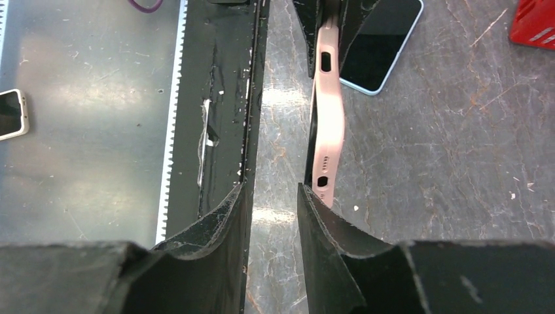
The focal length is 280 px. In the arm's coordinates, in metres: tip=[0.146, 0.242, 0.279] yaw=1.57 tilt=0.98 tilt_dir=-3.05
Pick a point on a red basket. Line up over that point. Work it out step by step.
Red basket: pixel (533, 29)
Spot straight below the gripper: (299, 185)
Gap right in the image ~ 0.286 m
Gap up in the image ~ 0.184 m
Image right, in the arm's axes = (cos(yaw), sin(yaw)) = (cos(1.57), sin(1.57)) = (0.001, 1.000)
Image up, in the arm's axes = (-sin(yaw), cos(yaw)) = (-1.000, 0.001)
Move = gap right * image right + gap up * image up = 0.286 * (0.001, 1.000) + 0.184 * (-1.000, 0.001) = (-0.184, 0.286) m
Target = tip + move = (0.146, 0.242) + (-0.184, 0.286) = (-0.038, 0.528) m
Length of the move = sqrt((-0.184)**2 + 0.286**2) = 0.340 m
Already lined up (within 0.02 m)? 0.340 >= 0.02, so no
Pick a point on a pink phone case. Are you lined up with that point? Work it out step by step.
Pink phone case: pixel (326, 89)
Spot straight below the gripper: (299, 185)
Gap right in the image ~ 0.029 m
Gap up in the image ~ 0.049 m
Image right, in the arm's axes = (cos(yaw), sin(yaw)) = (cos(1.57), sin(1.57)) = (0.001, 1.000)
Image up, in the arm's axes = (-sin(yaw), cos(yaw)) = (-1.000, 0.001)
Move = gap right * image right + gap up * image up = 0.029 * (0.001, 1.000) + 0.049 * (-1.000, 0.001) = (-0.049, 0.029) m
Target = tip + move = (0.146, 0.242) + (-0.049, 0.029) = (0.097, 0.271) m
Length of the move = sqrt((-0.049)**2 + 0.029**2) = 0.057 m
Lined up (within 0.02 m)? 0.057 >= 0.02, so no
